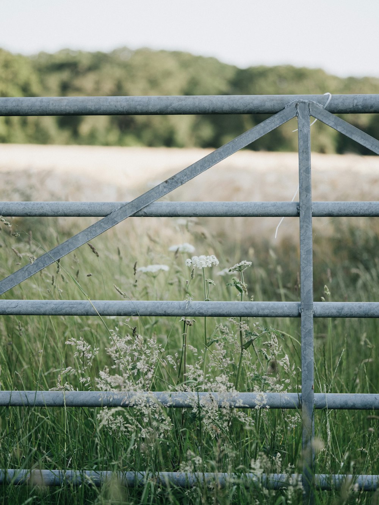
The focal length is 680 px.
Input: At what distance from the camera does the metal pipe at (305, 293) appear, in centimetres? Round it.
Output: That's 174 centimetres.
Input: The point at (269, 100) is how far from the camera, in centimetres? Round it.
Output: Somewhere near 176 centimetres.
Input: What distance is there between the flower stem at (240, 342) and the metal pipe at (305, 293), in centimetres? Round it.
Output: The distance is about 29 centimetres.
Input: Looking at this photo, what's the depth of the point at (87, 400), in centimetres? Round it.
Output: The depth is 177 centimetres.
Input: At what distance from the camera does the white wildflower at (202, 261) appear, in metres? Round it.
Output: Maybe 1.88 metres.
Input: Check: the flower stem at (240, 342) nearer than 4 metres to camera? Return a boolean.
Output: true
